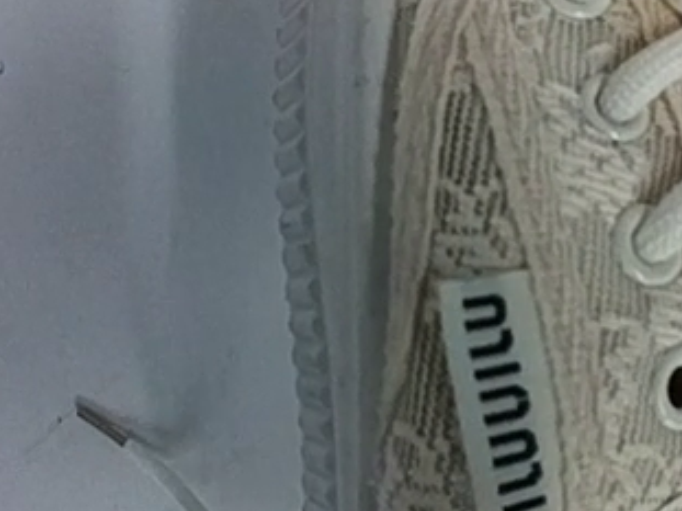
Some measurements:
What's the distance from my viewpoint to the point at (590, 369) in mm? A rough figure will do. Write numbers in words. Seventy-one millimetres
What's the range from the camera to the point at (176, 189) in mm? A rough figure will do. Write numbers in words. Two hundred thirty-six millimetres
Range to the shoe near (630, 281) in mm? A rough figure will do. Write numbers in words. Seventy-two millimetres
What's the depth of the point at (373, 430) in this frame in mm? A rough figure will do. Write numbers in words. Seventy-five millimetres
How far away does the point at (450, 365) sit from the point where this was shot in mm? A rough figure will do. Write numbers in words. Seventy-one millimetres
the depth at the point at (393, 441) in mm? A rough figure will do. Write numbers in words. Seventy-three millimetres
At what distance from the camera does the point at (597, 248) appear in mm? A rough figure will do. Write numbers in words. Seventy-two millimetres
Along the viewing direction, how far away is the point at (661, 373) in mm? A rough figure will do. Write numbers in words. Seventy-one millimetres
